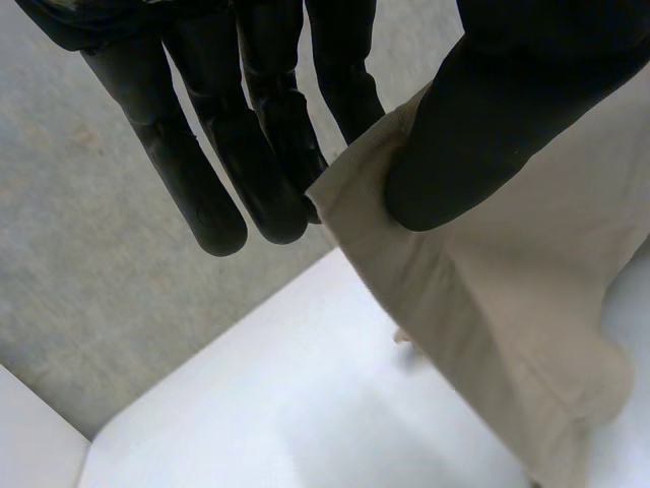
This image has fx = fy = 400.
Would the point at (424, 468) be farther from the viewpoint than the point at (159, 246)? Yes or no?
no
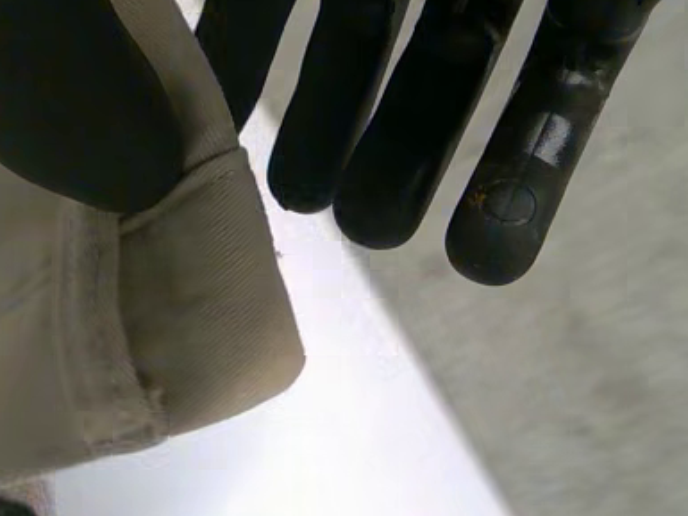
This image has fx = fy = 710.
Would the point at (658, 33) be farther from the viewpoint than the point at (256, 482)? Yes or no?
yes
